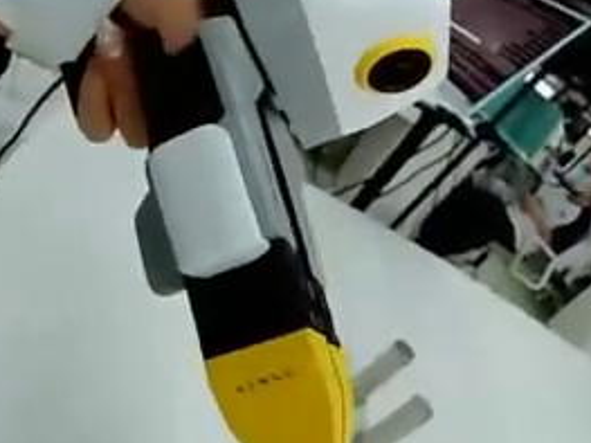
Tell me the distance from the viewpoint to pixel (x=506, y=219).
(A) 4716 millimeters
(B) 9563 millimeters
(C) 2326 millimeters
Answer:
(C) 2326 millimeters
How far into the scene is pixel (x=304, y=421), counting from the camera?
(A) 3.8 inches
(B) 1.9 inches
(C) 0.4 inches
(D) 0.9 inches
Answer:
(A) 3.8 inches
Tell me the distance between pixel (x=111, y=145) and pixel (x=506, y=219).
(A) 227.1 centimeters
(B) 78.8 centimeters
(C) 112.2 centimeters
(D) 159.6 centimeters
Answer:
(A) 227.1 centimeters
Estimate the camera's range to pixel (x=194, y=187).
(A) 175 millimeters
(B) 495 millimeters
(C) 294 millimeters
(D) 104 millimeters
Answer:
(D) 104 millimeters
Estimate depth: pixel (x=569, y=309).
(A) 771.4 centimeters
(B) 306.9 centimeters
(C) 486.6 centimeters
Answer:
(B) 306.9 centimeters
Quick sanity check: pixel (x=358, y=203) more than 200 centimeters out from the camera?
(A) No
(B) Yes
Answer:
(A) No
